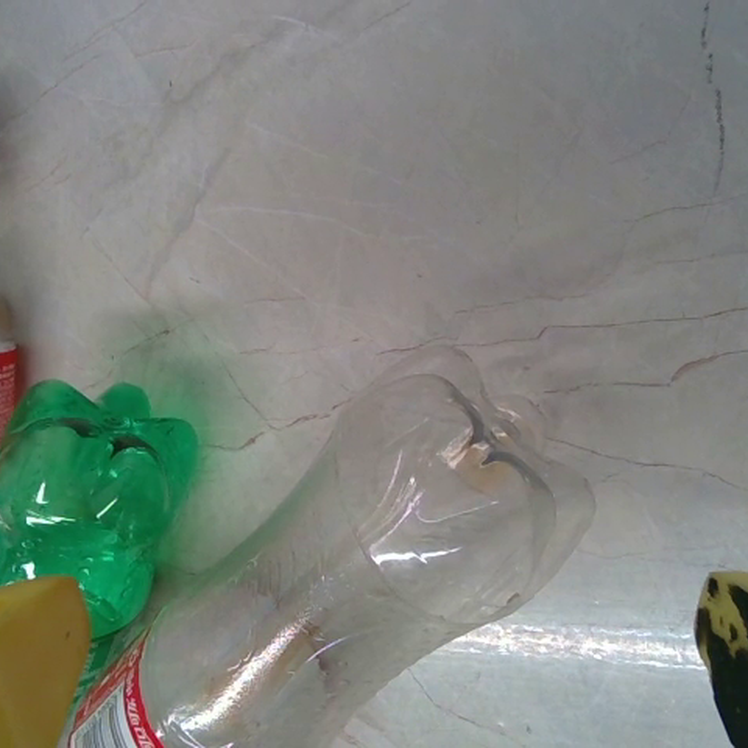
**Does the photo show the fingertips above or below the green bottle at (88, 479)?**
below

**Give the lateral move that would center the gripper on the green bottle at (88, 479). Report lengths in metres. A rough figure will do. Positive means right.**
-0.09

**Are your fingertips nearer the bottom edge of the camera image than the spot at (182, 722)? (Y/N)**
N

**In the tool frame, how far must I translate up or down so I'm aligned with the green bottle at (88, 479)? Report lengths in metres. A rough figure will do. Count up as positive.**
-0.04

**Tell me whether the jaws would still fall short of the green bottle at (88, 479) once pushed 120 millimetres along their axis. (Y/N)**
N

